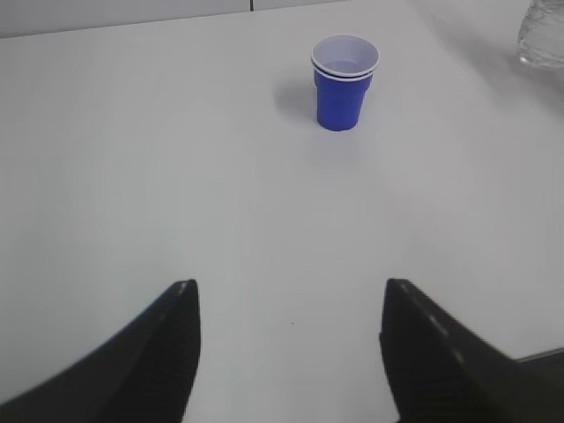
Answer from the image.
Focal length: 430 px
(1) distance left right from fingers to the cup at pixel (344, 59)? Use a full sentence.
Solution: To be in line with the cup at pixel (344, 59), the fingertips should slide 2.5 in right.
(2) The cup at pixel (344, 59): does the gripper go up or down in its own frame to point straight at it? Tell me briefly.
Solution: You'd move up.
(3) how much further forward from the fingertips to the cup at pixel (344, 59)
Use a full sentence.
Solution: To be level with the cup at pixel (344, 59), the gripper must still advance 16.0 in.
